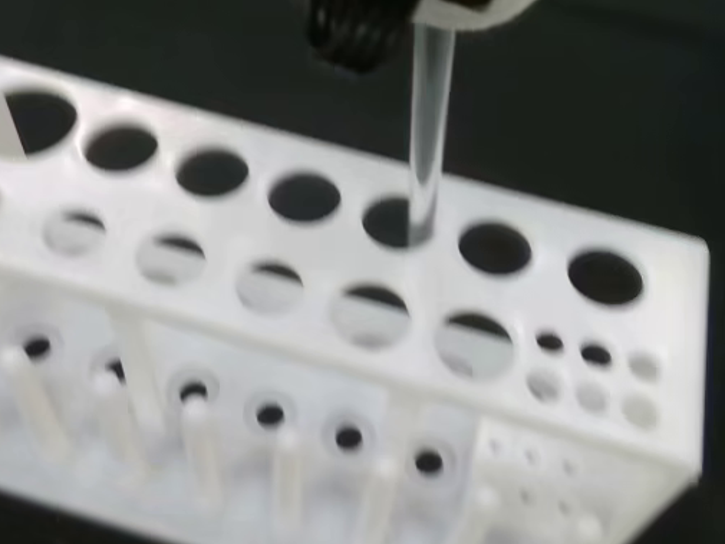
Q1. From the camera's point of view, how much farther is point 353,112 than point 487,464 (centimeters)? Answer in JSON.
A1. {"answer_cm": 10.4}

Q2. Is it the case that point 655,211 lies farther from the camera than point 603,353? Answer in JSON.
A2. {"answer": true}

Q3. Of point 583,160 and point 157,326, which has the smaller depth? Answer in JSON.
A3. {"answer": "point 157,326"}

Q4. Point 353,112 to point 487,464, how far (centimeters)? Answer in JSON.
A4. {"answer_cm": 17.6}

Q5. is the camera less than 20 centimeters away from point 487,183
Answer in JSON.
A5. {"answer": false}

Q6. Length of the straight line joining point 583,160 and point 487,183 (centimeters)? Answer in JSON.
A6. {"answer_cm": 4.7}

